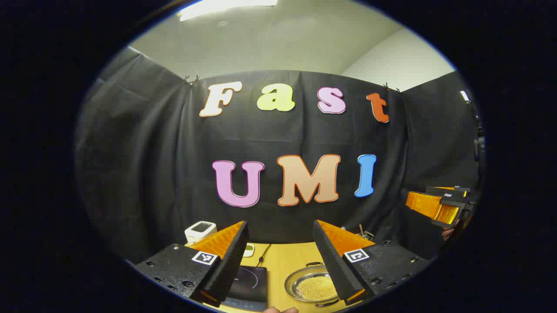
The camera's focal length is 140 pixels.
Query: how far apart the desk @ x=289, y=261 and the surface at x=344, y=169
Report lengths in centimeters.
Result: Around 63.1 centimeters.
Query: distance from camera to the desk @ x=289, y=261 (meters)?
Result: Around 0.519 meters.
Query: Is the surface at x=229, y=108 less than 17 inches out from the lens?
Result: No.
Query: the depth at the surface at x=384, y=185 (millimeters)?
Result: Around 710 millimeters.
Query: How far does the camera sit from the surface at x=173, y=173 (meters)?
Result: Around 0.700 meters.
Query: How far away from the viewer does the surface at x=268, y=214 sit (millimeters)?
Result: Around 700 millimeters.
